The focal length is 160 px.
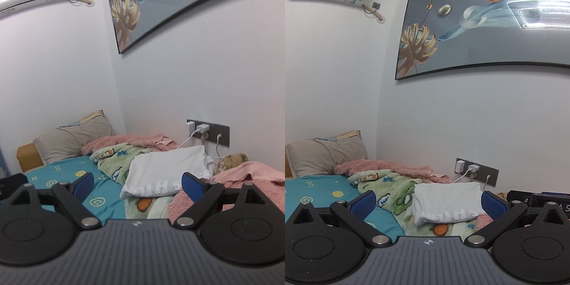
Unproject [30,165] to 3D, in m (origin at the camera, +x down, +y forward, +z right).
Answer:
(0.212, 1.155, -0.955)

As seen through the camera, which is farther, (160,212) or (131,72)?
(131,72)

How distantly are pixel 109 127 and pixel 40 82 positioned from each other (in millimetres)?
775

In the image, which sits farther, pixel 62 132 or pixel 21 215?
pixel 62 132

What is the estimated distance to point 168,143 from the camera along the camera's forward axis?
2.362 feet

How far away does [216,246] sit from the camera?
0.04m

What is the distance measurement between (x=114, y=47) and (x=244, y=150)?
4.338 ft

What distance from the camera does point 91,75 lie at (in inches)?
54.83

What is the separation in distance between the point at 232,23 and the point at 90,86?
1308 millimetres

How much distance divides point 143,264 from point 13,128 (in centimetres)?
164.0

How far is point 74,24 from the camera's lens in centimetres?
117.4

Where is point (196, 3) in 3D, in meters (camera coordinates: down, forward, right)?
(-0.562, 0.452, 0.224)

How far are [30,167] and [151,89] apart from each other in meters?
1.17

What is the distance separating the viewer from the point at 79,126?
131.2 centimetres

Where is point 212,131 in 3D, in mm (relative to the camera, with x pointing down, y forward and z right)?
(-46, 664, 302)

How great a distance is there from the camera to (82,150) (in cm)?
124.8

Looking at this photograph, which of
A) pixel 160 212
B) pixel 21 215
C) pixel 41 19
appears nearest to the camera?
pixel 21 215

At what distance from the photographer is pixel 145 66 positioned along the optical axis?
0.98m

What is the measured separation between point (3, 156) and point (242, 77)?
1.86m

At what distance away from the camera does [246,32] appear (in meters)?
0.37

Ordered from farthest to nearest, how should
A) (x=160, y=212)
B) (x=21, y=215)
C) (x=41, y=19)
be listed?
(x=41, y=19), (x=160, y=212), (x=21, y=215)

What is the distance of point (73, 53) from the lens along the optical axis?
49.57 inches

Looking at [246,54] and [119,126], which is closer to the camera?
[246,54]
